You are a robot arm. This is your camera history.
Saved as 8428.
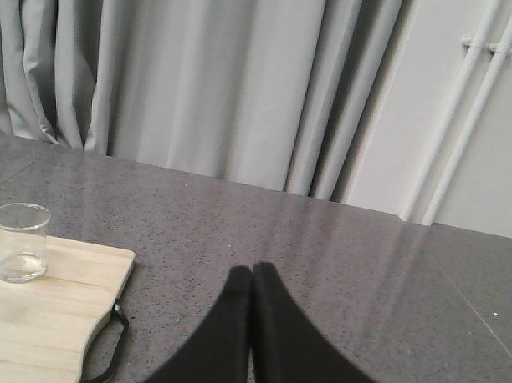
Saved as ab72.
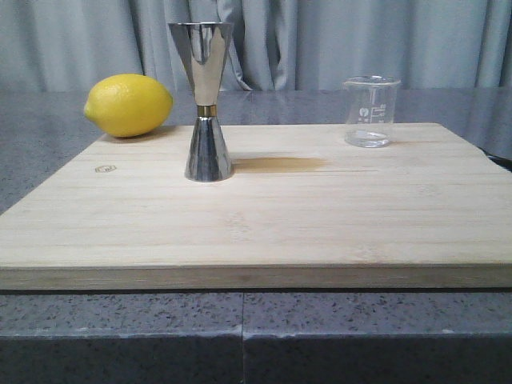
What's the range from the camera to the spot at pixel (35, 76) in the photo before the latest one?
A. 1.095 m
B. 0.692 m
B.
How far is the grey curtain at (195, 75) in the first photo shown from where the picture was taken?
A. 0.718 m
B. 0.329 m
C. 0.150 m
A.
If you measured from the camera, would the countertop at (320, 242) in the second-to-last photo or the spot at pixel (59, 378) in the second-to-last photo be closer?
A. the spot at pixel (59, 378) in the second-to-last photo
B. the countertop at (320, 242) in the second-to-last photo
A.
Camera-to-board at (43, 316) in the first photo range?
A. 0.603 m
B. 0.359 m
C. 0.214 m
B.
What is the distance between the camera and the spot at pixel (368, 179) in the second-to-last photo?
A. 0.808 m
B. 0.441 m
A.
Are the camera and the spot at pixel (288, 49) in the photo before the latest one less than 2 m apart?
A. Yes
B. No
A.
